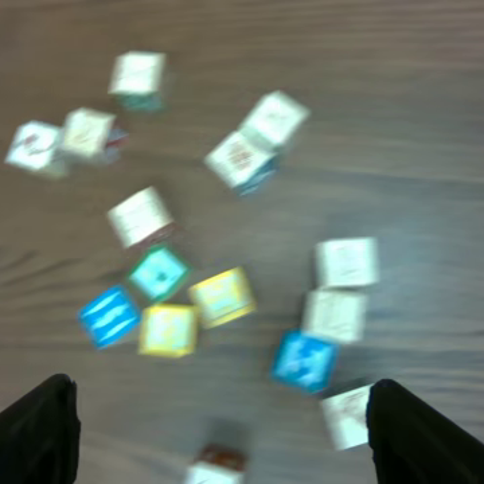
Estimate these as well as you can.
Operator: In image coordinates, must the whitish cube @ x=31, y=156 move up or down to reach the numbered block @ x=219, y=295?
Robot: Down
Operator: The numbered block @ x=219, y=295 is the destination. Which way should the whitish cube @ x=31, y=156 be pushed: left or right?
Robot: Right
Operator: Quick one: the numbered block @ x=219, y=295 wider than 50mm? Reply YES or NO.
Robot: NO
